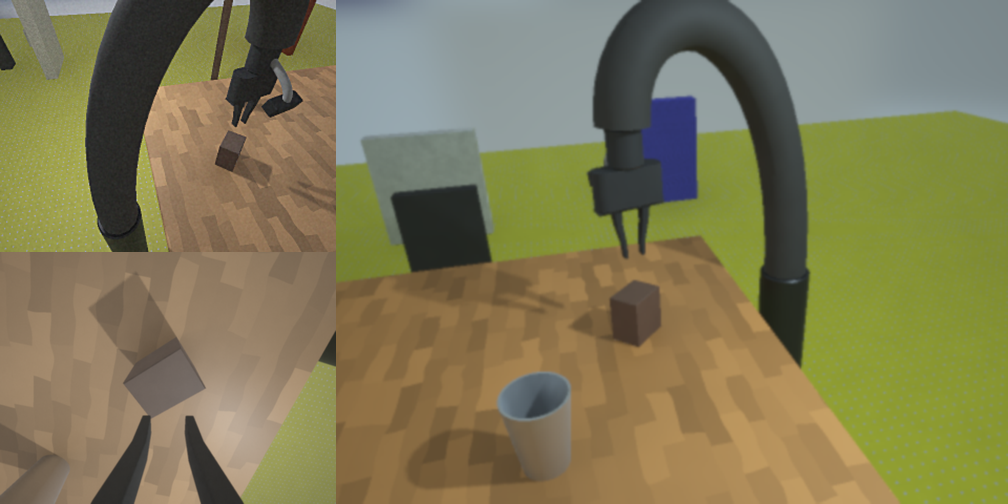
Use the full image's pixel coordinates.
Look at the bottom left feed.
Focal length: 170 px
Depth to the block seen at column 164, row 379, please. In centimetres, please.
It's 16.1 cm away.

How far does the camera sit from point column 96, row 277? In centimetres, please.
About 19.5 cm from the camera.

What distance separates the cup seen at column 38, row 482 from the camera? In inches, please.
9.4 in from the camera.

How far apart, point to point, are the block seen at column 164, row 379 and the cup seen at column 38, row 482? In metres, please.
Best guess: 0.241 m.

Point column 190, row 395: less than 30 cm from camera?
yes

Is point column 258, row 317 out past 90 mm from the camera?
yes

